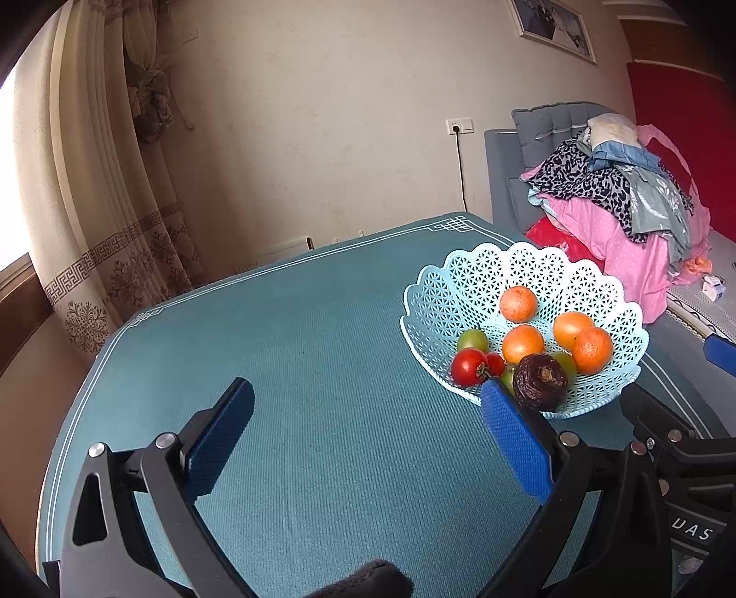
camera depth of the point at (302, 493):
168 mm
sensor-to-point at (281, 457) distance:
195 mm
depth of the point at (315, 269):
465 mm
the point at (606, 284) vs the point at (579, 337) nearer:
the point at (579, 337)
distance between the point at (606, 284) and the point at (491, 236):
251 mm
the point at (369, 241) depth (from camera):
522 mm
